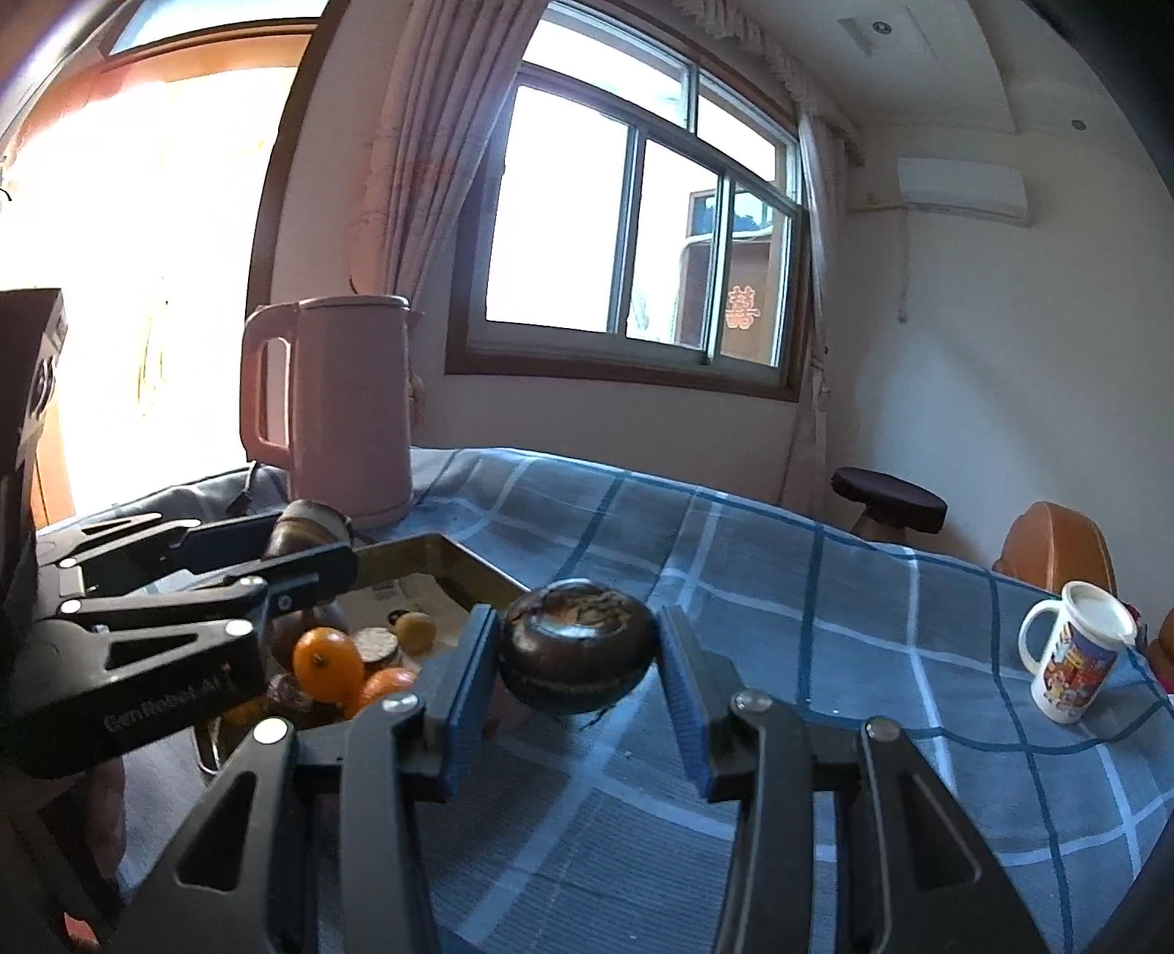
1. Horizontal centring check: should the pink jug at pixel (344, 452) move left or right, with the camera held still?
right
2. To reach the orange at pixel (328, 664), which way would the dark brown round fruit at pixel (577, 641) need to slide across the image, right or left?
left
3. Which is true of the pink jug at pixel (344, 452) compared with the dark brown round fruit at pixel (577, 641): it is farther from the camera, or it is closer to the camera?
farther
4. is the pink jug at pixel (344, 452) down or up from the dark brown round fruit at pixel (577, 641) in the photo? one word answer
up
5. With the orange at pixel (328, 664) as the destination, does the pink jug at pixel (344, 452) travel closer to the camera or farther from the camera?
closer
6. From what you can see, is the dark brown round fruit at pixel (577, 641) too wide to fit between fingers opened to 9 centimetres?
No.
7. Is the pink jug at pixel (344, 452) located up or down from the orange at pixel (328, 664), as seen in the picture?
up
